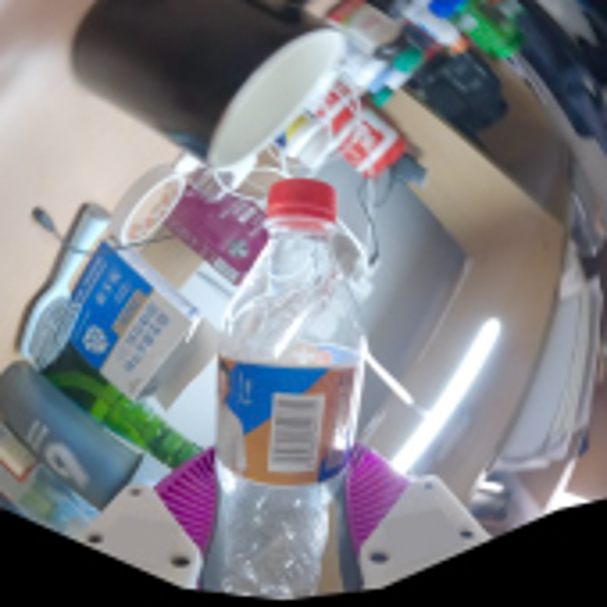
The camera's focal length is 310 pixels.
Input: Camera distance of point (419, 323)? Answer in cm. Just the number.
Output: 69.8
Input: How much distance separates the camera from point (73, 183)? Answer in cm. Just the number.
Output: 16.1
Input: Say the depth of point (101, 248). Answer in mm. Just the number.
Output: 263
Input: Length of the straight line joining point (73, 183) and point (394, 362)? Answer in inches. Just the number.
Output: 25.7
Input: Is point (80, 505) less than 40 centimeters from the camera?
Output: Yep.
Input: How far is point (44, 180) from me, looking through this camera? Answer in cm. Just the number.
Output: 12.9
